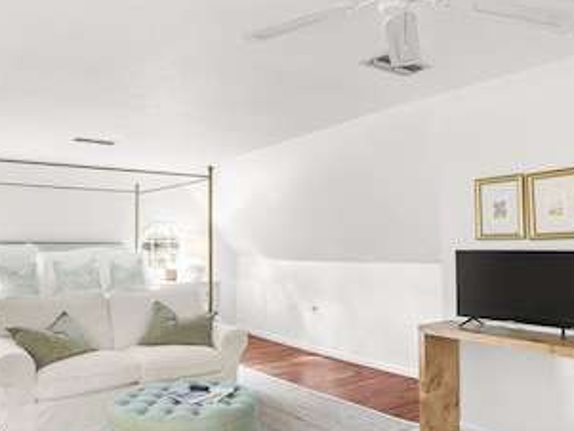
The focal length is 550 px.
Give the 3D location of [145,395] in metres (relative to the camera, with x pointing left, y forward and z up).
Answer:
(0.80, 3.08, -1.03)

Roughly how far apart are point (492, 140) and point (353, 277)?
2662 millimetres

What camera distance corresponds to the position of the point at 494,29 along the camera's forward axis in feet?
8.81

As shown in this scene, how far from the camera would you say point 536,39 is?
2782mm

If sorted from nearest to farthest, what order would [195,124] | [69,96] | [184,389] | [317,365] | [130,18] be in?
[130,18] → [184,389] → [69,96] → [195,124] → [317,365]

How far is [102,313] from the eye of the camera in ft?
13.7

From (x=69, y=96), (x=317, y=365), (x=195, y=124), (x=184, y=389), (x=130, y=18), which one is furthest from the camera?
(x=317, y=365)

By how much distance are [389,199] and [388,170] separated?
0.29 m

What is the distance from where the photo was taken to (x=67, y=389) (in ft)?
11.1

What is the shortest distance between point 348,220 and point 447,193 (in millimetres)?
1624

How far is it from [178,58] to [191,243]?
4191mm

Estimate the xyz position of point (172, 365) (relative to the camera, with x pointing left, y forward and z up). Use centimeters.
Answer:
(80, 383, -107)

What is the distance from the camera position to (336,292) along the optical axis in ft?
19.8

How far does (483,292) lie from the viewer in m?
3.32

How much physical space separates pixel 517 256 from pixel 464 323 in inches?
22.2

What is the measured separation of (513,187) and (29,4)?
9.06 ft

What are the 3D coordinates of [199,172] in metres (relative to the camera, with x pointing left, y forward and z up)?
(1.09, 6.96, 0.52)

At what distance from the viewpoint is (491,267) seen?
10.8ft

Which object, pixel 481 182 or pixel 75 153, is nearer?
pixel 481 182

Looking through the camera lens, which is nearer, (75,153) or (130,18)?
(130,18)

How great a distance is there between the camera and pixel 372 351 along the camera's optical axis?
554 cm

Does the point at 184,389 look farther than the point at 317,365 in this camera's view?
No

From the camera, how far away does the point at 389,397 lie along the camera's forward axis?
4447 mm
